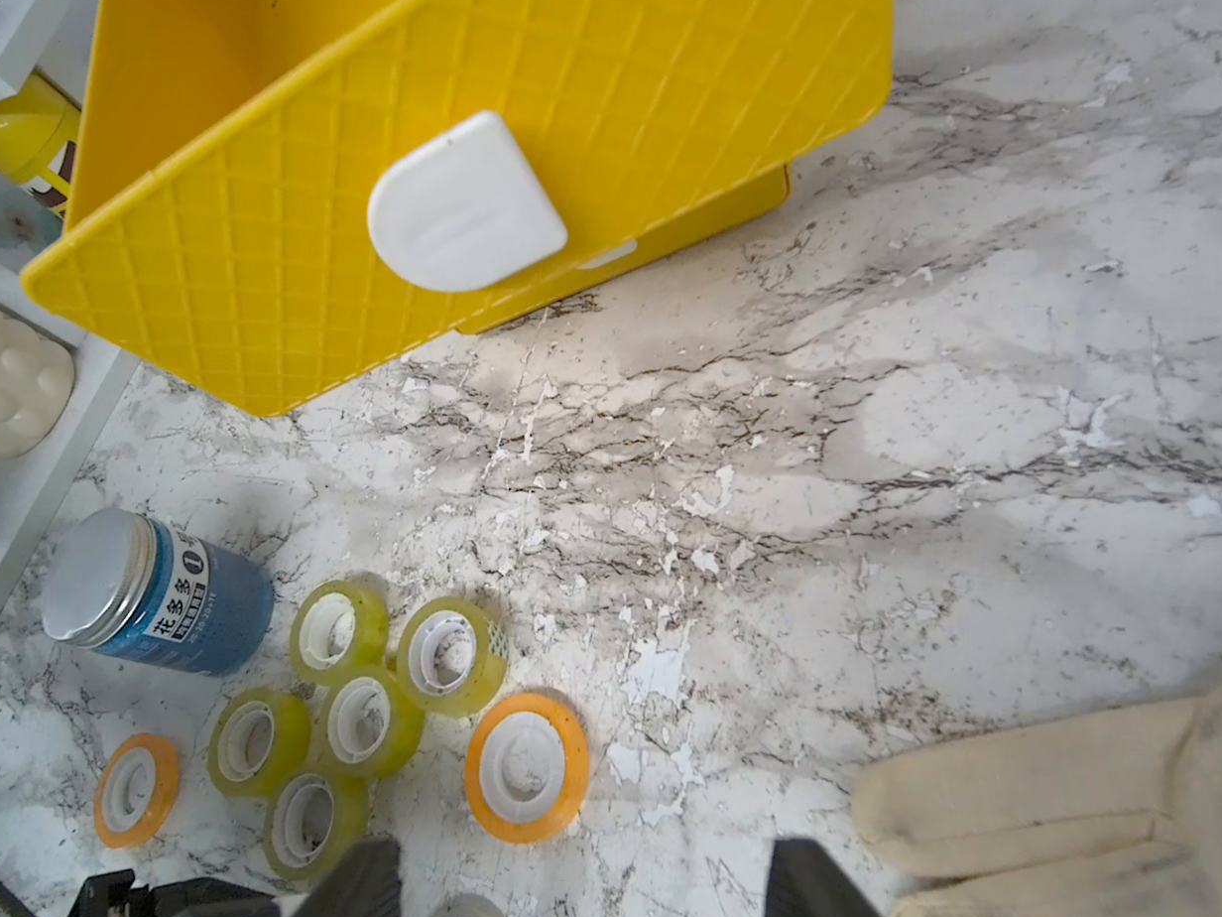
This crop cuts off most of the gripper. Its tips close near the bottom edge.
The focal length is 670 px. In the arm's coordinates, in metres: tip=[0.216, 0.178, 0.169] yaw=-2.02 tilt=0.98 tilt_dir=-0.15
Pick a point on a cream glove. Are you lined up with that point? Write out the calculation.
Cream glove: at (1204, 842)
Spot straight below the gripper: (760, 870)
Offset right in the picture ~ 0.122 m
Offset up in the picture ~ 0.008 m
Picture right, in the arm's axes = (cos(yaw), sin(yaw)) = (cos(-2.02), sin(-2.02)) = (-0.434, -0.901)
Picture up, in the arm's axes = (-sin(yaw), cos(yaw)) = (0.901, -0.434)
Move = offset right * picture right + offset up * picture up = 0.122 * (-0.434, -0.901) + 0.008 * (0.901, -0.434) = (-0.046, -0.113) m
Goal = tip + move = (0.216, 0.178) + (-0.046, -0.113) = (0.170, 0.065) m
Distance to move = sqrt((-0.046)**2 + (-0.113)**2) = 0.122 m
Lined up (within 0.02 m)? 0.122 >= 0.02, so no
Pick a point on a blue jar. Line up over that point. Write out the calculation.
Blue jar: at (162, 588)
Spot straight below the gripper: (760, 870)
Offset right in the picture ~ -0.252 m
Offset up in the picture ~ 0.107 m
Picture right, in the arm's axes = (cos(yaw), sin(yaw)) = (cos(-2.02), sin(-2.02)) = (-0.434, -0.901)
Picture up, in the arm's axes = (-sin(yaw), cos(yaw)) = (0.901, -0.434)
Move = offset right * picture right + offset up * picture up = -0.252 * (-0.434, -0.901) + 0.107 * (0.901, -0.434) = (0.206, 0.181) m
Goal = tip + move = (0.216, 0.178) + (0.206, 0.181) = (0.422, 0.359) m
Distance to move = sqrt(0.206**2 + 0.181**2) = 0.274 m
Lined up before the move (within 0.02 m)? 0.274 >= 0.02, so no
